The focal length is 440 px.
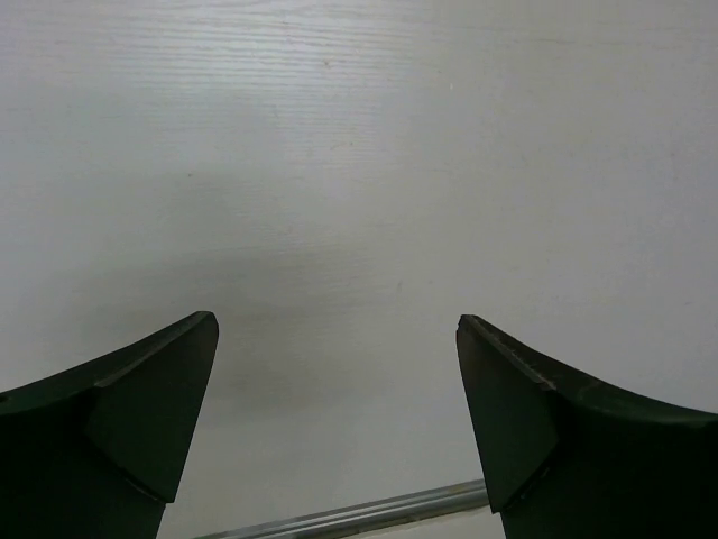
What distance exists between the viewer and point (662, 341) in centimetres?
42.8

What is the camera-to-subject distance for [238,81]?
0.281 metres

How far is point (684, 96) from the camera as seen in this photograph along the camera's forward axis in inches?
14.25

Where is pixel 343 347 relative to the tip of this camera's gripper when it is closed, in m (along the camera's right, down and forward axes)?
(0.000, 0.041, 0.199)

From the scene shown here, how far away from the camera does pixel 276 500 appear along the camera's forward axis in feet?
1.219

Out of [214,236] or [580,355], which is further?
[580,355]

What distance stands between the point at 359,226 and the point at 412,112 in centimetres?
8.9

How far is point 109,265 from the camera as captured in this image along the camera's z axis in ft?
0.958

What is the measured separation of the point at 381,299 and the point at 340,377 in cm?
7.2

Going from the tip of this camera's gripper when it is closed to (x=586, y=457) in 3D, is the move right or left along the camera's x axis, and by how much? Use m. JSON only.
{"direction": "right", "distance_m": 0.042}

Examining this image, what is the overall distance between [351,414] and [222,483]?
118 millimetres

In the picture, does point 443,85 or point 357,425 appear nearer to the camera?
point 443,85

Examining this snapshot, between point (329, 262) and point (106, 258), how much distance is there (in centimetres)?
15.1

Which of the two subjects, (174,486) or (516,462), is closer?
(516,462)

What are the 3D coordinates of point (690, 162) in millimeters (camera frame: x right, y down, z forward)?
(297, -97, 380)

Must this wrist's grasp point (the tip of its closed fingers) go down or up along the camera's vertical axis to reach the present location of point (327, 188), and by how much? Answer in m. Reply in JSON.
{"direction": "up", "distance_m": 0.077}

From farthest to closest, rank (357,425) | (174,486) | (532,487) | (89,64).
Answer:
(357,425) → (89,64) → (174,486) → (532,487)

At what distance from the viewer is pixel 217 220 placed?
301 mm

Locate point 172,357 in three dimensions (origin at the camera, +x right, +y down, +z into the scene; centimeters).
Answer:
(-4.7, 2.2, 11.5)

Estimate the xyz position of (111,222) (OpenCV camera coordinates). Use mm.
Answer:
(-156, -33, 286)

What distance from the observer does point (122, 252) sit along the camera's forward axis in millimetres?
292

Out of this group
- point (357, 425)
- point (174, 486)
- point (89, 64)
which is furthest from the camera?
point (357, 425)

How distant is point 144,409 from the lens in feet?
0.331

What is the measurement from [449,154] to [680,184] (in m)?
0.225

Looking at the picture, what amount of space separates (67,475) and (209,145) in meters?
0.247

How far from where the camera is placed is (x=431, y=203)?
33.4cm

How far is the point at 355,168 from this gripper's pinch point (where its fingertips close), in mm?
188
